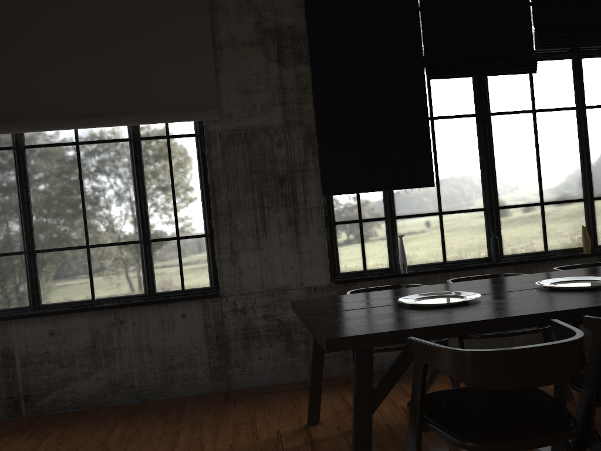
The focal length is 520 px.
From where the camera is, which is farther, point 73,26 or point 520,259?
point 520,259

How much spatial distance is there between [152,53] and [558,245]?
15.8 ft

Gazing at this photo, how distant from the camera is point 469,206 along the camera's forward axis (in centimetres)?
571

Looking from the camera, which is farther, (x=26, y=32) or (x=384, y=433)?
(x=26, y=32)

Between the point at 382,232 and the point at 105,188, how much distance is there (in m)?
2.90

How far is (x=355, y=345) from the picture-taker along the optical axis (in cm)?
257

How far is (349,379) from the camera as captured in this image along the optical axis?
5305mm

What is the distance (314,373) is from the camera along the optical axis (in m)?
4.09

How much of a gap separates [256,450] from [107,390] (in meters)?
2.12

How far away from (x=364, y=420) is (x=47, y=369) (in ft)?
12.2

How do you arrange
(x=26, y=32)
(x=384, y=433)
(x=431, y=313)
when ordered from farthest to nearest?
(x=26, y=32), (x=384, y=433), (x=431, y=313)

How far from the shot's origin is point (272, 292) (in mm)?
5347

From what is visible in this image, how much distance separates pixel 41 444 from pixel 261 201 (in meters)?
2.90

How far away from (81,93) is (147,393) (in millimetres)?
3016

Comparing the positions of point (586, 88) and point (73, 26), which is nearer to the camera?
point (73, 26)

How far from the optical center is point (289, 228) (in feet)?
17.6

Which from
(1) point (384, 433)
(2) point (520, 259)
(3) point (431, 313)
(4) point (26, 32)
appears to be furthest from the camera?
(2) point (520, 259)

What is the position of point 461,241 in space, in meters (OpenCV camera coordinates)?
(1.76, -0.01, 5.70)

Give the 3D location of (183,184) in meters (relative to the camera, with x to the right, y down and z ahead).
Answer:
(-1.20, -0.59, 5.33)

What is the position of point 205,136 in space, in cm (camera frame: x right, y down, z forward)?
(-96, -107, 525)

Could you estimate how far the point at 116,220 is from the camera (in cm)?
525

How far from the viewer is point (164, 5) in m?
5.15

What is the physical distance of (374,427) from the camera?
3.97 m
